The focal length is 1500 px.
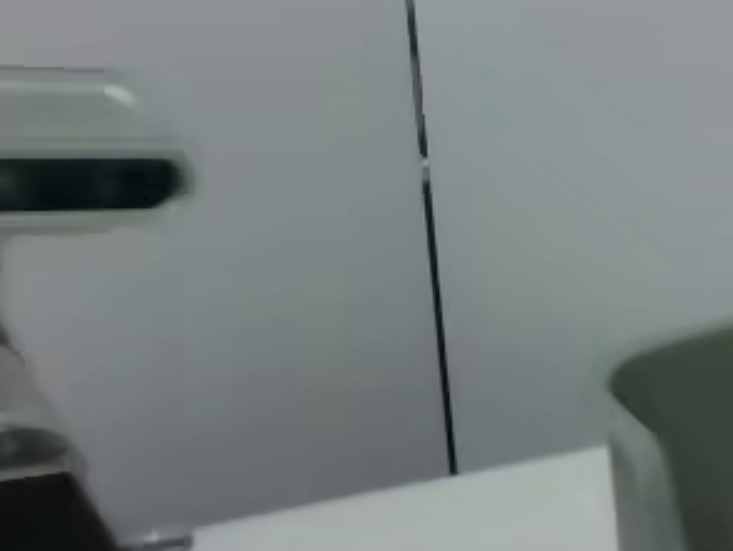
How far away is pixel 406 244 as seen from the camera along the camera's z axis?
0.879 meters

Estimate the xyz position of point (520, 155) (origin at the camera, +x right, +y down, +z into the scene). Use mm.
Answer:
(89, -70, 869)

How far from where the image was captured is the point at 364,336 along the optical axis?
2.922 ft

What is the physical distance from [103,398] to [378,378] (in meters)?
0.162

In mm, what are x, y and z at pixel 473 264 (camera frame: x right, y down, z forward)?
(63, -7, 887)

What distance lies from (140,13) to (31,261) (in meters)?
0.152

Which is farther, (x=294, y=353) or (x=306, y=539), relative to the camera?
(x=294, y=353)

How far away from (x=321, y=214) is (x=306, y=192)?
0.052ft

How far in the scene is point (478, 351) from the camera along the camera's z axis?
35.53 inches

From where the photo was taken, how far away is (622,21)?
84.5cm

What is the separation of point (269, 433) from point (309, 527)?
12.6 centimetres

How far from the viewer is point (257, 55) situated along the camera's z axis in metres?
0.835

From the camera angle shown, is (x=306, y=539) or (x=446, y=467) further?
(x=446, y=467)

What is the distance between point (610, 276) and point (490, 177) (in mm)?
95

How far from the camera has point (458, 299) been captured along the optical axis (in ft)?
2.927

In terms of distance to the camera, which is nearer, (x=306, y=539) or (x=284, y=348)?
(x=306, y=539)

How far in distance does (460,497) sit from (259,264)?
0.596 ft

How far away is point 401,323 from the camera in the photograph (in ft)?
2.926

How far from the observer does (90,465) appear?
88.3cm

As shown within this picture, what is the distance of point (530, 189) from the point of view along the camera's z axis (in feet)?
2.871

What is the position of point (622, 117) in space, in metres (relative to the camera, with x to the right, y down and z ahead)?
(0.147, -0.091, 0.862)
